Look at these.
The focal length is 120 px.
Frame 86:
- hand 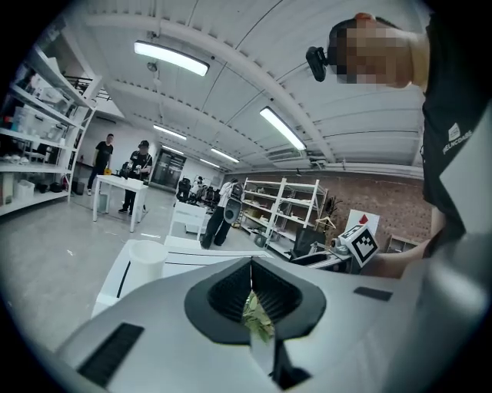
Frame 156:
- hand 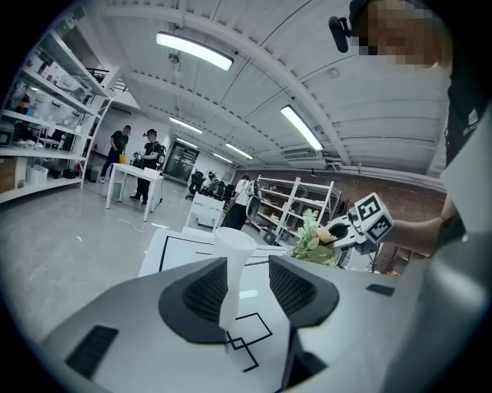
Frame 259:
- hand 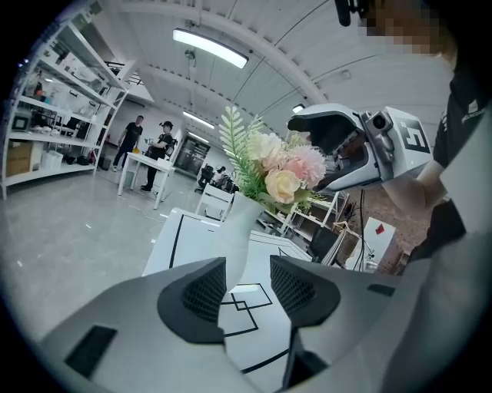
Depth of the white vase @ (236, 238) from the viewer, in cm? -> Estimated at 19 centimeters.
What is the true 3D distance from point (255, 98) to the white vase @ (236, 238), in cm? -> Just about 299 centimeters.
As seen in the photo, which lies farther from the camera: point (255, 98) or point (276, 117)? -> My answer is point (276, 117).
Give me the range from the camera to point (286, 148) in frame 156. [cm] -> It's 333 centimeters away.
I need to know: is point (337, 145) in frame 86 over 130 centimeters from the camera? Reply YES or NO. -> YES
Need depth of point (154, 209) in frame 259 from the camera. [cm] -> 171 centimeters.
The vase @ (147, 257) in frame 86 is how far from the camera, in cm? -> Maybe 12 centimeters.
